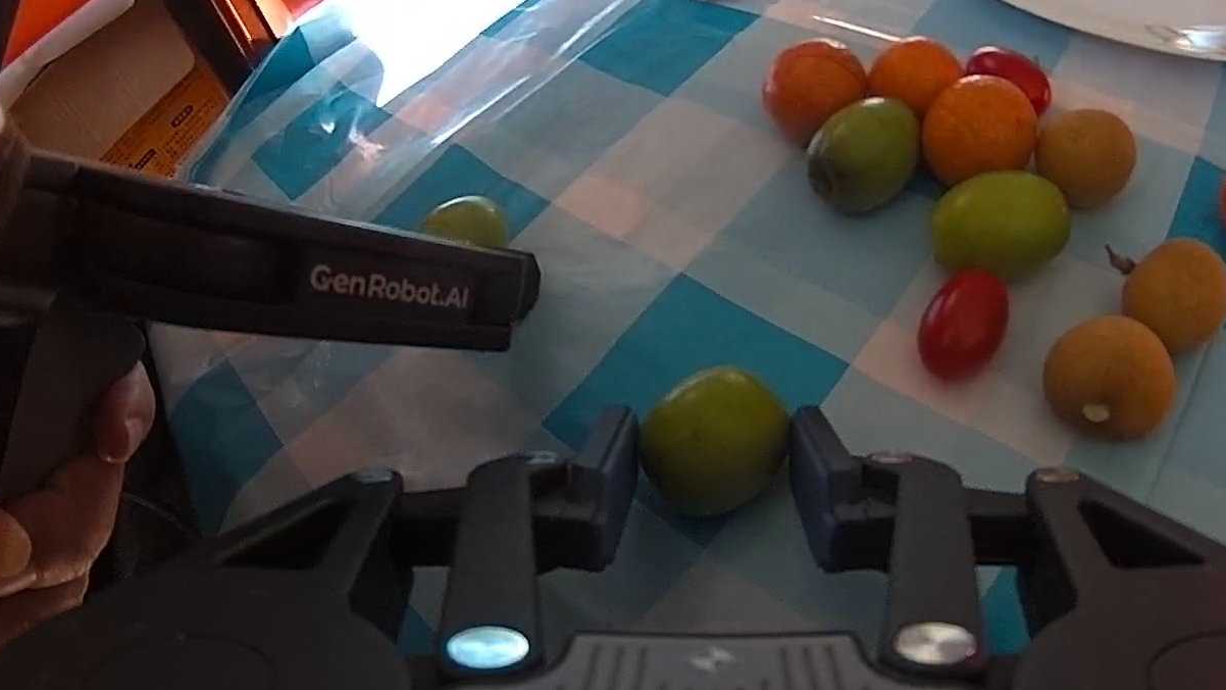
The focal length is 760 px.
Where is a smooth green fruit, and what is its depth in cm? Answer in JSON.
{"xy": [715, 452], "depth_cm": 13.5}
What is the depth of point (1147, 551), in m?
0.069
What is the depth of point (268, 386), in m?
0.209
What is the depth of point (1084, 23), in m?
0.227
